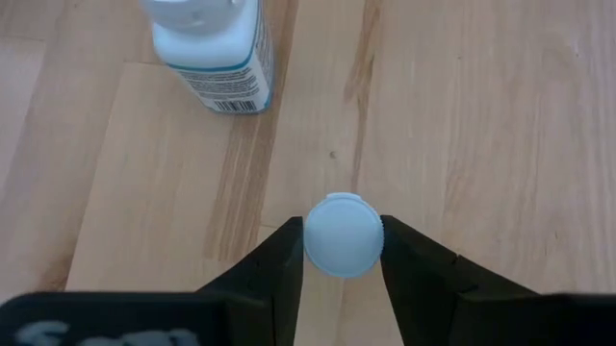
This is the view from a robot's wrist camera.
Report the depth value at point (x=34, y=144). Reply in plain English.
=> Around 17.0 cm.
What depth would a depth sensor at the camera report for point (x=16, y=121)? Reply in plain English.
=> It's 17.2 cm away.
How far off is point (x=377, y=250) from whoever took this picture? Reply in plain English.
=> Approximately 9.8 cm.
What depth does the camera see point (x=239, y=257) at? Reply in plain English.
=> Point (x=239, y=257) sits about 15.9 cm away.
point (x=15, y=161) further than 30 cm from cam
=> No
please estimate depth for point (x=64, y=168)
Reply in plain English.
=> Close to 16.7 cm.
What's the distance to point (x=338, y=160) from the camera position? Reply in plain English.
=> Approximately 16.5 cm.
